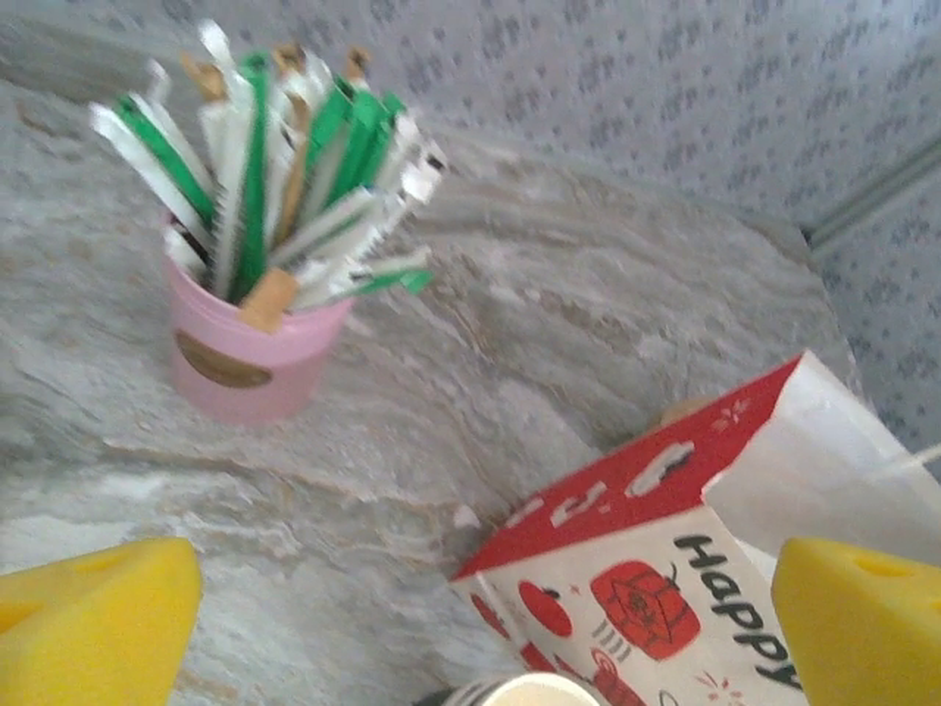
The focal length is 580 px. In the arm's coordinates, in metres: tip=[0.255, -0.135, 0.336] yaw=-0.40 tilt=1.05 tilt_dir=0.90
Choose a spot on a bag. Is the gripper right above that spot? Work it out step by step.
Bag: at (622, 581)
Spot straight below the gripper: (262, 663)
Error right in the image ~ 0.126 m
Error up in the image ~ 0.027 m
Image right, in the arm's axes = (cos(yaw), sin(yaw)) = (cos(-0.40), sin(-0.40)) = (0.921, -0.389)
Image up, in the arm's axes = (-sin(yaw), cos(yaw)) = (0.389, 0.921)
Move = error right * image right + error up * image up = 0.126 * (0.921, -0.389) + 0.027 * (0.389, 0.921) = (0.127, -0.024) m
New position = tip + move = (0.255, -0.135) + (0.127, -0.024) = (0.382, -0.159) m
Length of the move = sqrt(0.127**2 + (-0.024)**2) = 0.129 m
Lined up (within 0.02 m)? 0.129 >= 0.02, so no
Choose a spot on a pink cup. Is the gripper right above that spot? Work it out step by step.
Pink cup: at (246, 375)
Spot straight below the gripper: (262, 663)
Error right in the image ~ -0.046 m
Error up in the image ~ 0.142 m
Image right, in the arm's axes = (cos(yaw), sin(yaw)) = (cos(-0.40), sin(-0.40)) = (0.921, -0.389)
Image up, in the arm's axes = (-sin(yaw), cos(yaw)) = (0.389, 0.921)
Move = error right * image right + error up * image up = -0.046 * (0.921, -0.389) + 0.142 * (0.389, 0.921) = (0.013, 0.149) m
New position = tip + move = (0.255, -0.135) + (0.013, 0.149) = (0.268, 0.014) m
Length of the move = sqrt(0.013**2 + 0.149**2) = 0.150 m
Lined up (within 0.02 m)? 0.150 >= 0.02, so no
